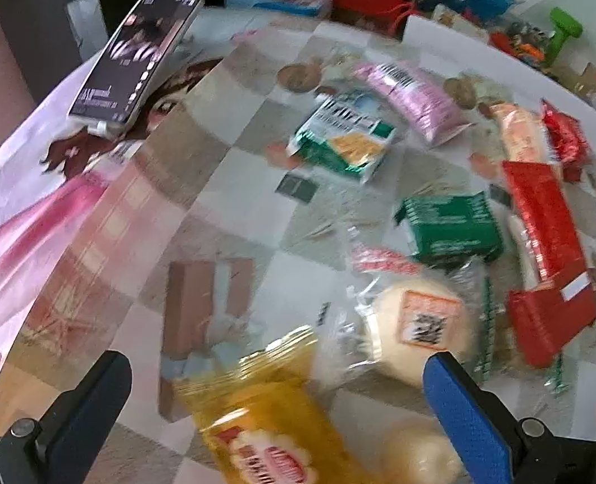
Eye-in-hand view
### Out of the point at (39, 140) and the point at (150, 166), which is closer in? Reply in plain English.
The point at (150, 166) is nearer.

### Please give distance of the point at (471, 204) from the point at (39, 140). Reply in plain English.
14.2in

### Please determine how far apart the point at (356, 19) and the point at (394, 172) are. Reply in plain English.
Close to 15.4in.

